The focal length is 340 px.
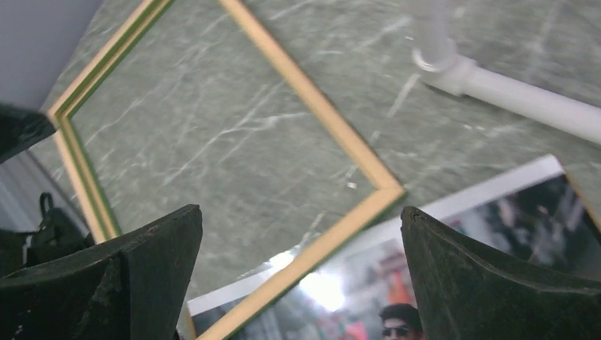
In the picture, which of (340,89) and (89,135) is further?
(89,135)

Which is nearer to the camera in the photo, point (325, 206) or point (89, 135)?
point (325, 206)

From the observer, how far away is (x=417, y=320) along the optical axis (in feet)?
0.96

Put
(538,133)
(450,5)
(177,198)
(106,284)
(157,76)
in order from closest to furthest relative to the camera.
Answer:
(106,284) → (538,133) → (450,5) → (177,198) → (157,76)

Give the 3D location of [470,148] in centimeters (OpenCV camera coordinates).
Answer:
(15.5, -2.0, 30.3)

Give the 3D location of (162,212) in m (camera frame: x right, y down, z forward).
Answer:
(-0.174, 0.054, 0.434)

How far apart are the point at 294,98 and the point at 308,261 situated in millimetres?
180

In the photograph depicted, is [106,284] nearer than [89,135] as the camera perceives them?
Yes

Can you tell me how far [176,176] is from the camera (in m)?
0.43

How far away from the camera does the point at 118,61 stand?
51.1 cm

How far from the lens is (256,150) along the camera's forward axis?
39.4 cm

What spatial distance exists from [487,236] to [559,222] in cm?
5.5

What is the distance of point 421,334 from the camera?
291 millimetres

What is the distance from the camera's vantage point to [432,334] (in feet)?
0.35

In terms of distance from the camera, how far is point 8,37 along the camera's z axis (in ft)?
1.70

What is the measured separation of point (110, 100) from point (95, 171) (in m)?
0.11

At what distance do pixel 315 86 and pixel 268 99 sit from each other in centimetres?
6.0

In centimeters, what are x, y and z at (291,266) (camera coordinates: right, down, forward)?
(-0.9, 9.3, 32.9)

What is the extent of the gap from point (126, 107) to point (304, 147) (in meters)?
0.29

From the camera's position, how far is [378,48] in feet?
1.16

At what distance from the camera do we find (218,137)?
0.42 m

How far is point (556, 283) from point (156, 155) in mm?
459

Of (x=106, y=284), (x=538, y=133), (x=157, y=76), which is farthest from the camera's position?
(x=157, y=76)
